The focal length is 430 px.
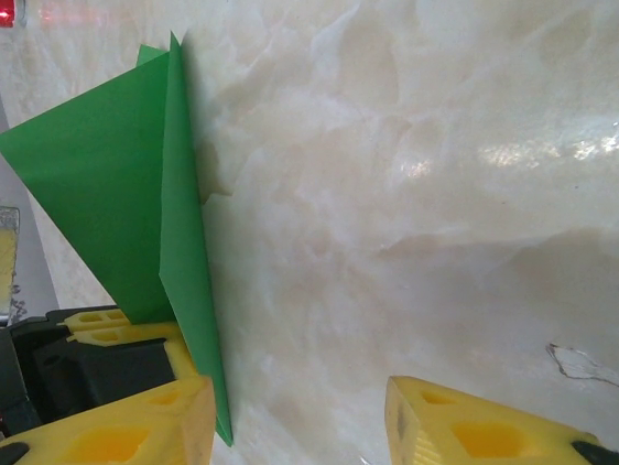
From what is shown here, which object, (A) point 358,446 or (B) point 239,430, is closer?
(A) point 358,446

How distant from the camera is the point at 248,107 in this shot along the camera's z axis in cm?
16.1

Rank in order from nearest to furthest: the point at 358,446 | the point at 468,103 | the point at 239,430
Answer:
the point at 468,103
the point at 358,446
the point at 239,430

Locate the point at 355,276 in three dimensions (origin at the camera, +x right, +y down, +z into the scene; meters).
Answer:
(0.015, 0.014, 0.140)

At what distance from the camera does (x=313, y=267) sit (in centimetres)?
15.5

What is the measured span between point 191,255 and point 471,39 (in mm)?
141

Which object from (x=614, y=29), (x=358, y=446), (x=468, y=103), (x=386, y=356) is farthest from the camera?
(x=358, y=446)

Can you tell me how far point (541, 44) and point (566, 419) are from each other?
0.269 feet

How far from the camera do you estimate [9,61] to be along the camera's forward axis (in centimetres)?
47.2

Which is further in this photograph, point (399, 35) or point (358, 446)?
point (358, 446)

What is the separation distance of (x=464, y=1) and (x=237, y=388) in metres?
0.200

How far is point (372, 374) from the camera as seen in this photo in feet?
0.476

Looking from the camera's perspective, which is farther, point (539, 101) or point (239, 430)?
point (239, 430)

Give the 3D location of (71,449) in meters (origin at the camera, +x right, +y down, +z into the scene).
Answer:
(-0.036, 0.032, 0.063)

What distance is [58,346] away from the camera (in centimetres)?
17.5

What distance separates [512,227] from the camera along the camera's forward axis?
0.324 ft

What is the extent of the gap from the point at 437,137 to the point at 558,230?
35 mm

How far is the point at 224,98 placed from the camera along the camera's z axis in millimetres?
172

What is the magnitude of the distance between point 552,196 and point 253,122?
10.6cm

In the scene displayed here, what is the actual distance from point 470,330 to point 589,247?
0.120 feet

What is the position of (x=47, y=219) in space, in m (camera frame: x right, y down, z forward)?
(-0.328, -0.016, 0.530)

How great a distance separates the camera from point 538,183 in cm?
9.2

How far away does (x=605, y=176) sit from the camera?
0.273 ft
